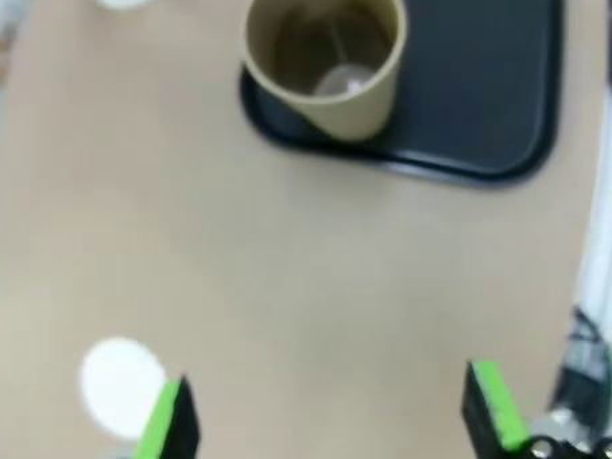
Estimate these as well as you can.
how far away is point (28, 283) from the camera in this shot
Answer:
440 millimeters.
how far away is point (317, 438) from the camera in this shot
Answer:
394 millimeters.
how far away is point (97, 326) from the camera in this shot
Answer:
427 millimeters.
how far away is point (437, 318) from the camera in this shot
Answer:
381 millimeters.
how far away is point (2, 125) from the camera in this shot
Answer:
451 millimeters.
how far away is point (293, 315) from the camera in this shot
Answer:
399 millimeters.
